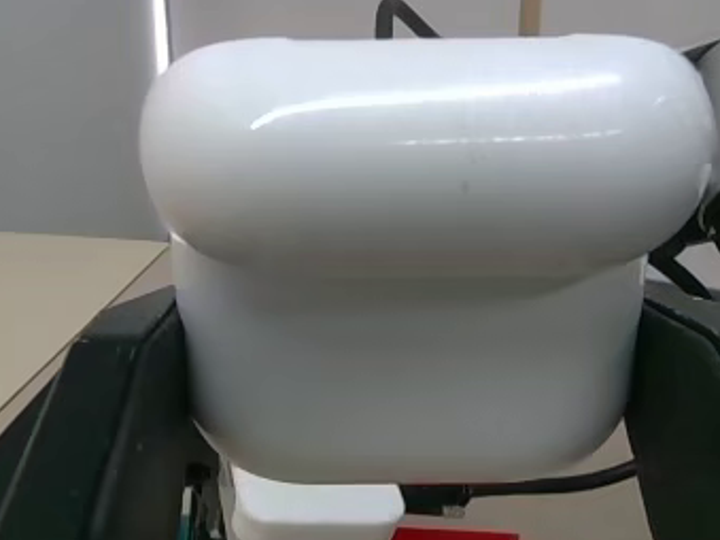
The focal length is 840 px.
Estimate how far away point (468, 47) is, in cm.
7.7
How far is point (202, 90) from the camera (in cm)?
7.4
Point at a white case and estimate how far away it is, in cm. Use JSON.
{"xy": [423, 254], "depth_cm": 7.6}
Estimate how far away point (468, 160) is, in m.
0.07
